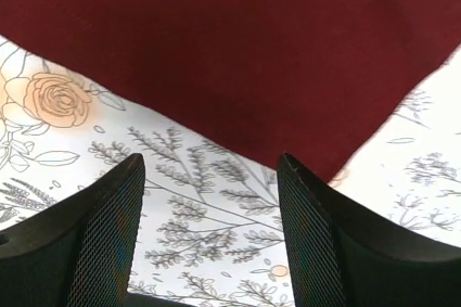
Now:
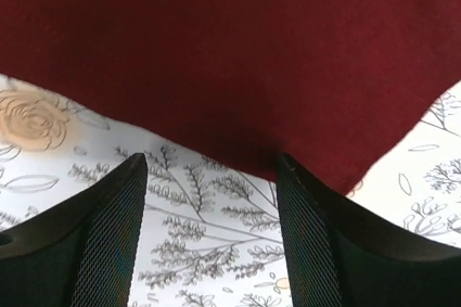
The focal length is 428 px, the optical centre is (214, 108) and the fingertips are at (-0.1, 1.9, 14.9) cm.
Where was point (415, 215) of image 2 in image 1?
[399, 207]
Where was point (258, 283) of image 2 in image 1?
[254, 269]
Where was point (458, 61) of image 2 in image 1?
[423, 58]
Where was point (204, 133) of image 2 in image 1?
[207, 119]
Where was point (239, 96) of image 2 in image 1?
[235, 85]
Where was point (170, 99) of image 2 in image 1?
[177, 85]
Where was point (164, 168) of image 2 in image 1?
[170, 149]
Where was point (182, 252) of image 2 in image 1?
[185, 232]
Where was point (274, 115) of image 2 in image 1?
[267, 105]
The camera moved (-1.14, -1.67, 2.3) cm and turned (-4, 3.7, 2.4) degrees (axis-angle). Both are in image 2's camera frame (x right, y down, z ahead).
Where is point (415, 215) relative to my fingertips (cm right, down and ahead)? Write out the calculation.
Match in image 1: (399, 207)
Lens distortion: small
With the camera's turn undone = (399, 207) rotated by (4, -3.7, -2.4) degrees = (368, 167)
Shift in y = 167 − 215 = -48 px
Pixels from centre = 167 − 108 = 59 px
Depth = (focal length × move down − pixels from centre × move ahead) / shift = (428 × (-1.67) − 59 × 2.3) / (-48) = (-714.76 − 135.7) / (-48) = -850.46 / (-48) = 17.7 cm
Right of the camera = (x − centre x) × depth / focal length = (415 − 214) × 17.7 / 428 = 8.3 cm
Down from the camera = (y − centre y) × depth / focal length = (215 − 108) × 17.7 / 428 = 4.4 cm
Offset = (right, down, depth) − fingertips = (8.3, 4.4, 17.7) − (-0.1, 1.9, 14.9) = (8.4, 2.5, 2.8) cm
If I closed now, would that point be between the fingertips? no
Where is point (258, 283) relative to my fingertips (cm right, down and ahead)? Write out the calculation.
Match in image 1: (254, 269)
Lens distortion: small
With the camera's turn undone = (254, 269) rotated by (4, -3.7, -2.4) degrees = (232, 234)
Shift in y = 234 − 283 = -49 px
Pixels from centre = 234 − 108 = 126 px
Depth = (focal length × move down − pixels from centre × move ahead) / shift = (428 × (-1.67) − 126 × 2.3) / (-49) = (-714.76 − 289.8) / (-49) = -1004.56 / (-49) = 20.5 cm
Right of the camera = (x − centre x) × depth / focal length = (258 − 214) × 20.5 / 428 = 2.1 cm
Down from the camera = (y − centre y) × depth / focal length = (283 − 108) × 20.5 / 428 = 8.4 cm
Offset = (right, down, depth) − fingertips = (2.1, 8.4, 20.5) − (-0.1, 1.9, 14.9) = (2.2, 6.5, 5.6) cm
If I closed now, would that point be between the fingertips? no
